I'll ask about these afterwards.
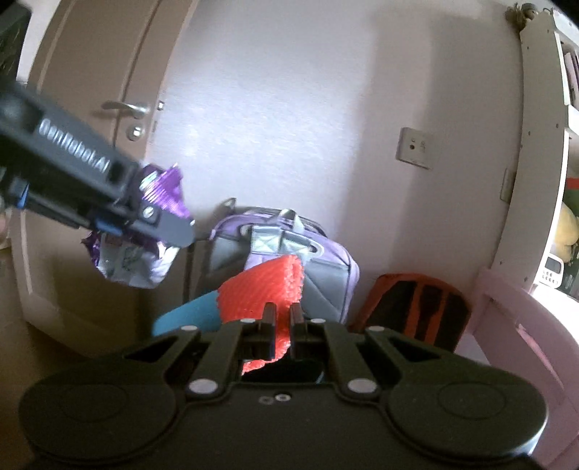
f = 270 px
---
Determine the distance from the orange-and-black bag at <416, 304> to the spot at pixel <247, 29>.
About 870 mm
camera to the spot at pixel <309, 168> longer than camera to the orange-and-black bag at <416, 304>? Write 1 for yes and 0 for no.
1
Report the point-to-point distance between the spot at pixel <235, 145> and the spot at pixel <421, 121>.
About 489 mm
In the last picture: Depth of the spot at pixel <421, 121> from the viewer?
About 545 mm
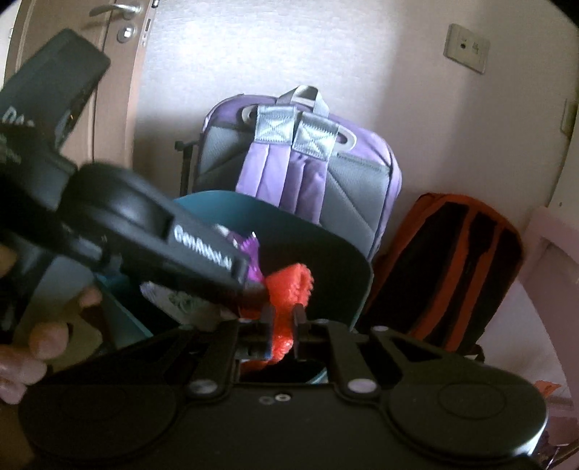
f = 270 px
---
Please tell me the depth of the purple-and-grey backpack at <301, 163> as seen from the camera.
About 331 mm
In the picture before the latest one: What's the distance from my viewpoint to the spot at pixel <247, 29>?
About 590 mm
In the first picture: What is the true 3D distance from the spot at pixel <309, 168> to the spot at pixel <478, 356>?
About 742 mm
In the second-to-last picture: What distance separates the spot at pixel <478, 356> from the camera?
About 601 mm
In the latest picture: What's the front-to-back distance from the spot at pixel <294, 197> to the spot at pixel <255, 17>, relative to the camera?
About 77 mm
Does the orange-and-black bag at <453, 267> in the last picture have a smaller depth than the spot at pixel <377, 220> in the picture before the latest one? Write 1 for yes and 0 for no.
1
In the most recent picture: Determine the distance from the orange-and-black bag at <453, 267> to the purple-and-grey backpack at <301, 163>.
About 332 mm
